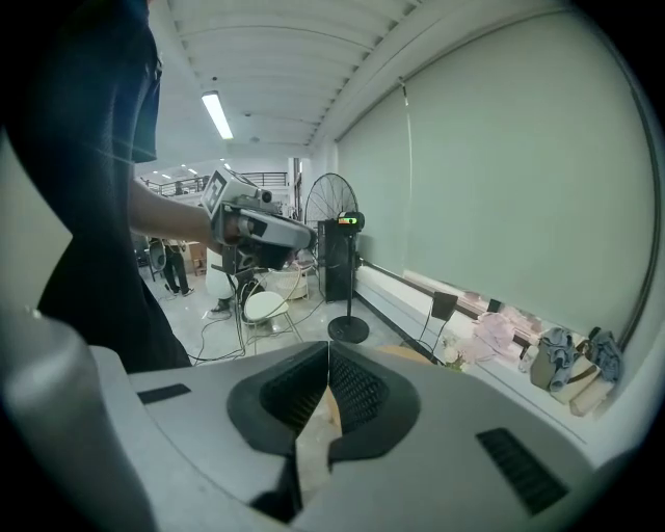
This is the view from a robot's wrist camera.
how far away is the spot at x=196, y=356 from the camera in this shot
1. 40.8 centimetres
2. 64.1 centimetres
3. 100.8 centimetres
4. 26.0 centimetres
3
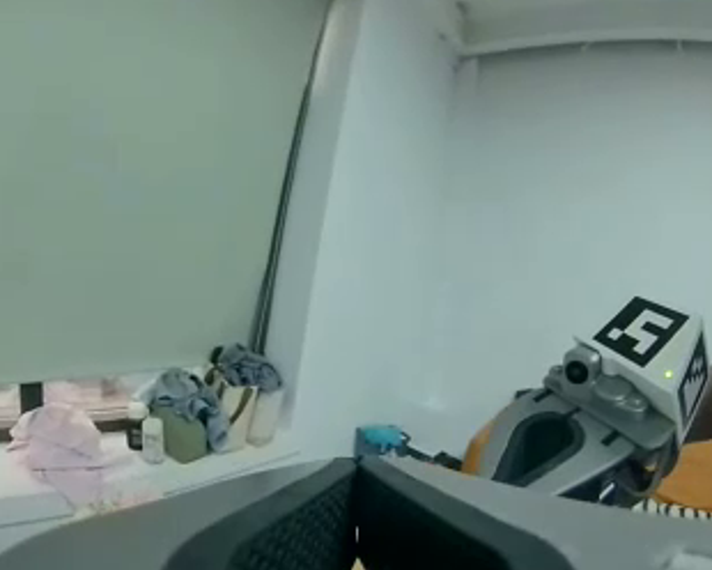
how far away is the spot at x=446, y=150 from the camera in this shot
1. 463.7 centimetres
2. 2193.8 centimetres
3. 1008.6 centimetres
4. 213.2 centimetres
4
